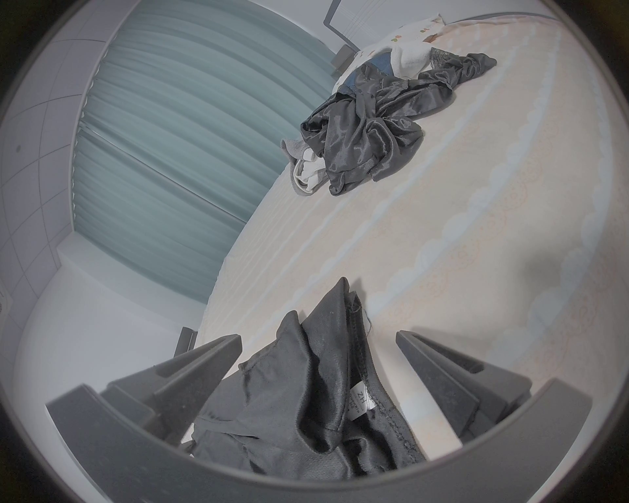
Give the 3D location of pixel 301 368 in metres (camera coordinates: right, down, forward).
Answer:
(-0.011, 0.103, 0.132)

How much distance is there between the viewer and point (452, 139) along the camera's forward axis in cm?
12.1

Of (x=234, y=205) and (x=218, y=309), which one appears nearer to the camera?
(x=218, y=309)

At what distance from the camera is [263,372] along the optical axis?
0.612ft

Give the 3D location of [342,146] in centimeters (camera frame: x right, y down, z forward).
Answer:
(3.8, -14.3, 20.5)

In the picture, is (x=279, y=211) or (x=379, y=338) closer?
(x=379, y=338)

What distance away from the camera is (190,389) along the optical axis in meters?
0.044

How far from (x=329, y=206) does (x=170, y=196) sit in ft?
6.169

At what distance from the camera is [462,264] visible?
8.7 centimetres

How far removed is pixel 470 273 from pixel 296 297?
190mm

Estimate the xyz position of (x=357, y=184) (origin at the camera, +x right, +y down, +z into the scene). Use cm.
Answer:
(6.2, -9.7, 22.8)

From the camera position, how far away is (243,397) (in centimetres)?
18.3

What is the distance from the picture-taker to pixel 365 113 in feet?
0.574

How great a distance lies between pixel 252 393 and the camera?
0.180 m

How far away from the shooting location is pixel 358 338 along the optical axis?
117 millimetres

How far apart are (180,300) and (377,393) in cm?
286.3

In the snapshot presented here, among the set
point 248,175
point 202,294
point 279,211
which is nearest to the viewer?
point 279,211

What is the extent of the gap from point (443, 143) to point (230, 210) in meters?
1.751

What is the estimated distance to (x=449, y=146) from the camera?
123 millimetres

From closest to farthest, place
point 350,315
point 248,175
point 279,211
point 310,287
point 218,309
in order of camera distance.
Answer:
point 350,315
point 310,287
point 279,211
point 218,309
point 248,175

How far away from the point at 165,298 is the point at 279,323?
2.727 meters

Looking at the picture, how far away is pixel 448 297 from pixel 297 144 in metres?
0.373

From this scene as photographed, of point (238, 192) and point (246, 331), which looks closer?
point (246, 331)
